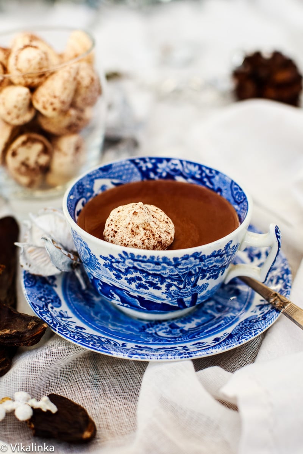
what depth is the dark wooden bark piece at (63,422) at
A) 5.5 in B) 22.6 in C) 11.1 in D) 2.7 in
C)
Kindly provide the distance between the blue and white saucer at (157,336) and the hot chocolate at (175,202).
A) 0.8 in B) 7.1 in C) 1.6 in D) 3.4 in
D)
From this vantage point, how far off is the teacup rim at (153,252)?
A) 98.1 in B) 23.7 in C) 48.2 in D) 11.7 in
D)
